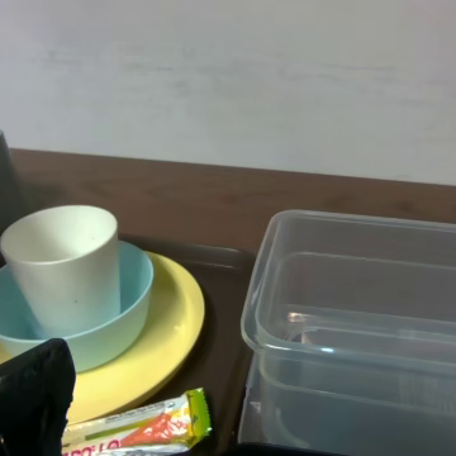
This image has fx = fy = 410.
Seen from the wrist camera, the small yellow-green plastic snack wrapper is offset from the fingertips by 6.5 cm left.
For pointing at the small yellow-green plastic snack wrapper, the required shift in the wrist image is down.
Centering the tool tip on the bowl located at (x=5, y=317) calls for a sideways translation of 18.8 cm left.
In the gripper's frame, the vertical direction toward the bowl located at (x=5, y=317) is down.
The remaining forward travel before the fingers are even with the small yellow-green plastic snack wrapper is 9.7 cm.
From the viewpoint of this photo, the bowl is 28.7 cm away.
